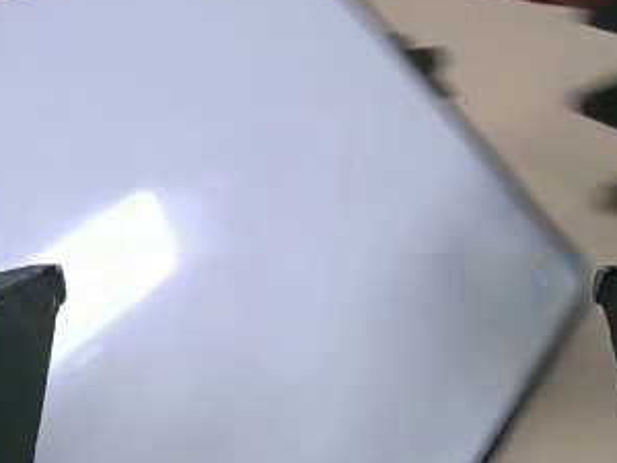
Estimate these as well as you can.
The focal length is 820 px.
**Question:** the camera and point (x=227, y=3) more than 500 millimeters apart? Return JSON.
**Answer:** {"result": false}

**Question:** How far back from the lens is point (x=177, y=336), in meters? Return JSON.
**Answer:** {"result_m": 0.207}

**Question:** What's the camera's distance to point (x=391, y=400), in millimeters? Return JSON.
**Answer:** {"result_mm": 237}

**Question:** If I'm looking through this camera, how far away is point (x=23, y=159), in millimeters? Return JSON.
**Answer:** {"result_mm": 206}

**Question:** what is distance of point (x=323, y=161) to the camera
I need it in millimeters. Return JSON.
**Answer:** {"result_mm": 269}

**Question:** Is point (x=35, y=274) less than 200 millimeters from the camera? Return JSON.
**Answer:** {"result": true}

